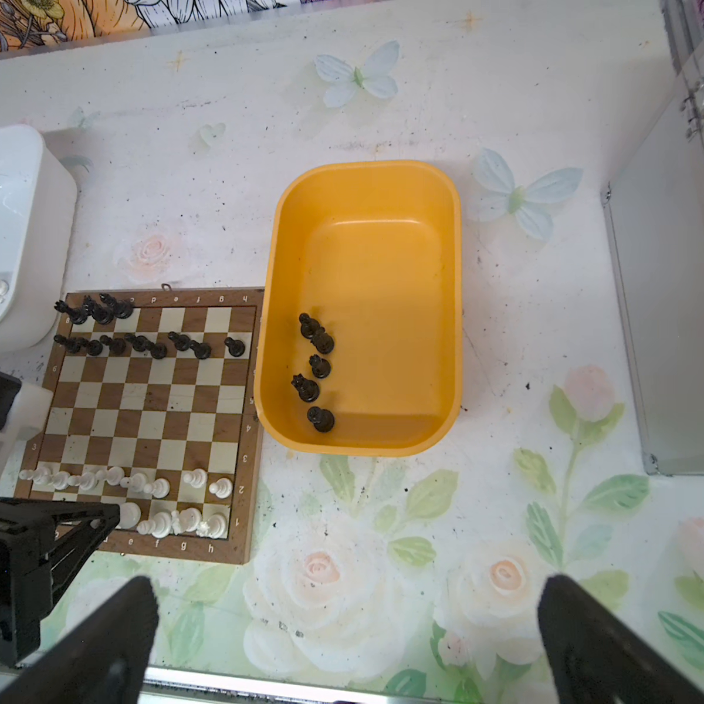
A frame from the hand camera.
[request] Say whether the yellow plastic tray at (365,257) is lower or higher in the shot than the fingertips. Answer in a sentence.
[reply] In the shot, the yellow plastic tray at (365,257) appears higher than the fingertips.
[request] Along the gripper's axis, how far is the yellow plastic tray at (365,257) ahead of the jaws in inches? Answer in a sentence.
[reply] The along-axis distance from the fingertips to the yellow plastic tray at (365,257) works out to 13.6in.
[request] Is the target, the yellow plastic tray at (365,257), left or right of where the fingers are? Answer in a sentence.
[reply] To bring the tool in line with the yellow plastic tray at (365,257), nudge it right.
